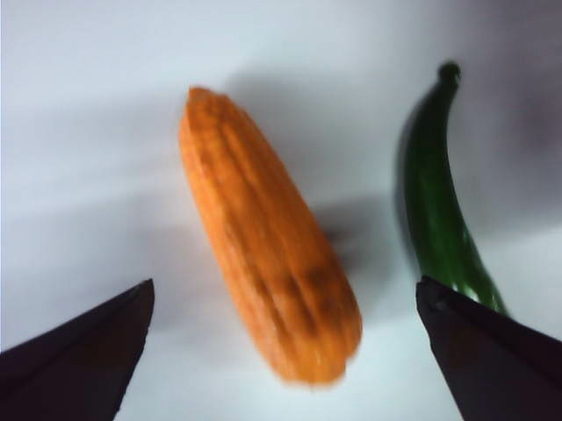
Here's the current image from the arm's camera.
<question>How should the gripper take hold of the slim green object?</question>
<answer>Close the fingers gently across its narrow width so it doesn't get crushed or roll away.</answer>
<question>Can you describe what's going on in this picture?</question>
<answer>An orange, carrot-like object and a slim, curved green object that looks like a chili pepper lie on a pale surface. Dark gripper fingers reach in from the two lower corners, and the view is a little blurry.</answer>
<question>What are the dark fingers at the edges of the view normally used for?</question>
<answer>Grasping and picking up objects</answer>
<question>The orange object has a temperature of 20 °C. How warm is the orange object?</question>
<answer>The orange object is at 20 °C.</answer>
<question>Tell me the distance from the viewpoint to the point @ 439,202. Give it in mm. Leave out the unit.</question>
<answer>192</answer>
